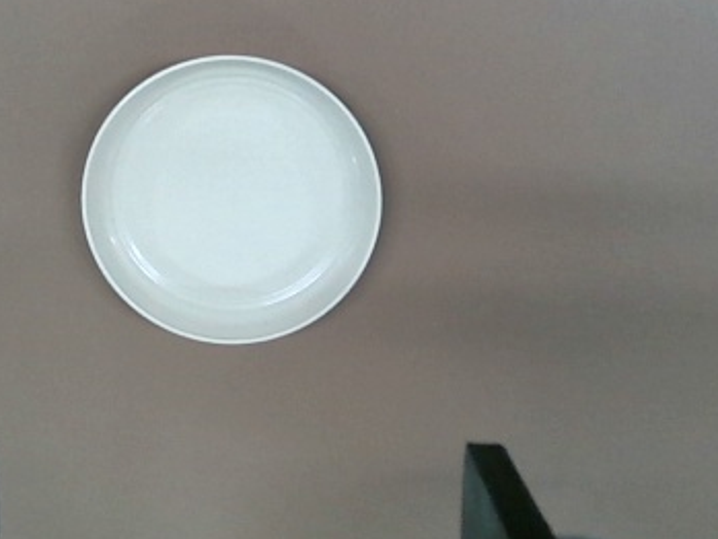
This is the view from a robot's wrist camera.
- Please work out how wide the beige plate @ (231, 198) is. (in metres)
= 0.201
